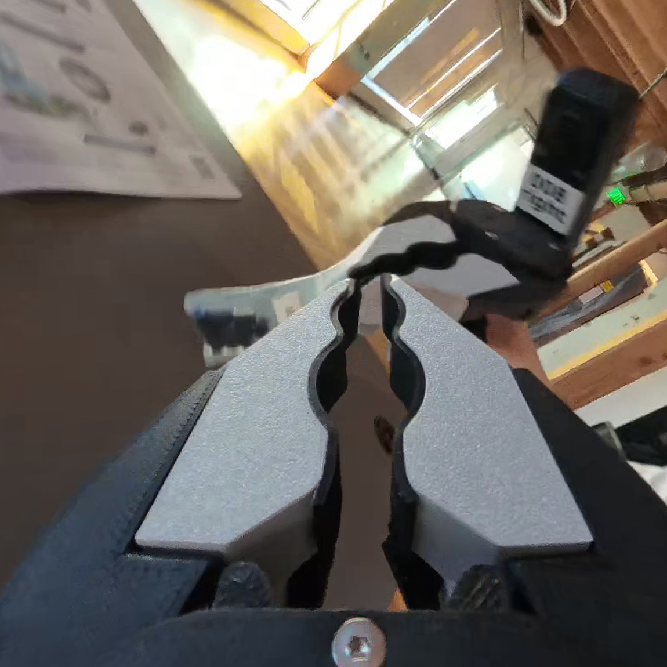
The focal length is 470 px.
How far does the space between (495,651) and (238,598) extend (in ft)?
0.100

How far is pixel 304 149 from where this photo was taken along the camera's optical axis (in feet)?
13.860

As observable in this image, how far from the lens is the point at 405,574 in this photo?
0.922 ft

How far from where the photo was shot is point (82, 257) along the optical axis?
0.823 ft

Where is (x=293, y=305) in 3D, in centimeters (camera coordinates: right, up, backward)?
(-1.3, 1.1, -17.3)

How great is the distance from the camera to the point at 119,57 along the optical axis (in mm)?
390

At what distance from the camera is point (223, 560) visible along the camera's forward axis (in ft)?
0.214

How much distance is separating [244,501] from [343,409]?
29.0 centimetres

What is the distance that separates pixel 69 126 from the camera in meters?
0.294

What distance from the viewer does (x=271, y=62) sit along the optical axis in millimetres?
4939

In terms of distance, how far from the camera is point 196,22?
12.427 feet

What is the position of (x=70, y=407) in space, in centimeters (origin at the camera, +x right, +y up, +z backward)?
(-10.6, -3.0, -20.3)

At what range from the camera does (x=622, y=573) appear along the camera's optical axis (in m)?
0.058

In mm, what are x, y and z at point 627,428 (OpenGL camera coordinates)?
(2805, -888, -4189)
